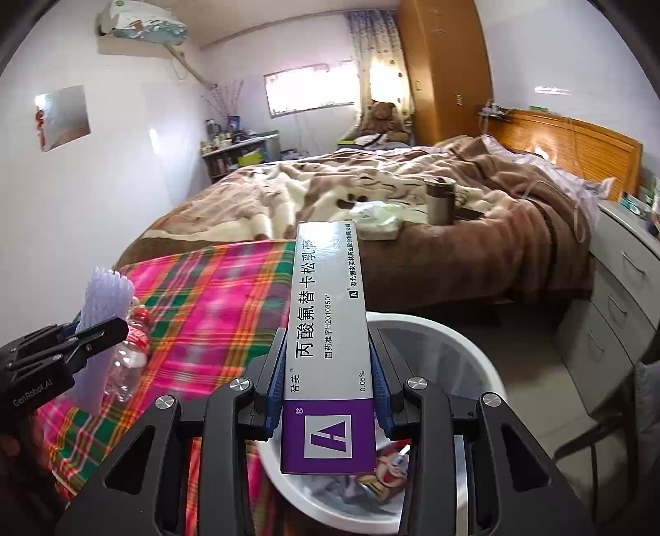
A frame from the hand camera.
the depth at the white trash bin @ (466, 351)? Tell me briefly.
It's roughly 23.4 cm from the lens.
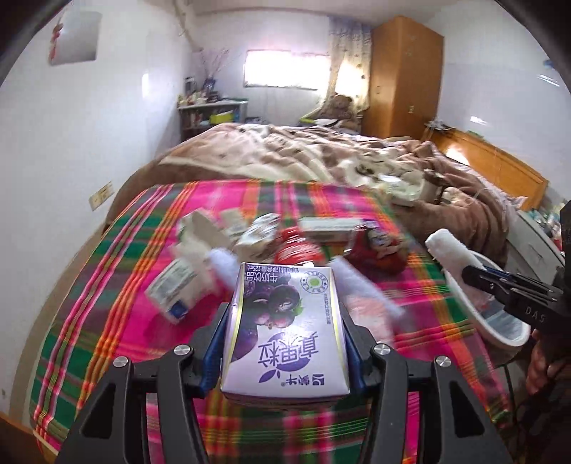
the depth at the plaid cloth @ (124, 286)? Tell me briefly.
It's roughly 23.2 cm from the lens.
